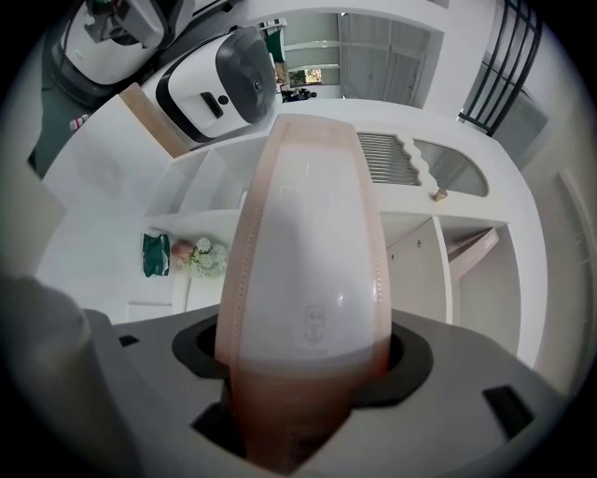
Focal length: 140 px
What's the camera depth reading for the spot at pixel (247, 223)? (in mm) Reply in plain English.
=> Along the camera's viewing axis, the spot at pixel (247, 223) is 83 mm out.
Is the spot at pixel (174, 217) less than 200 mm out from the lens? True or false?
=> false
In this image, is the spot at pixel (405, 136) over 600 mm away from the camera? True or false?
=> false
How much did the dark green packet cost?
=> The photo can't tell me its price.
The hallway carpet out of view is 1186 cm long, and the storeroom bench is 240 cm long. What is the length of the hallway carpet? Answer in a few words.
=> 1186 cm
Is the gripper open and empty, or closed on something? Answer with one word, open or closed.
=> Closed
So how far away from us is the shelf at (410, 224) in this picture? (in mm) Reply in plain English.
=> The camera is separated from the shelf at (410, 224) by 231 mm.
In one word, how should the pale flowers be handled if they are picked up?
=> Gently
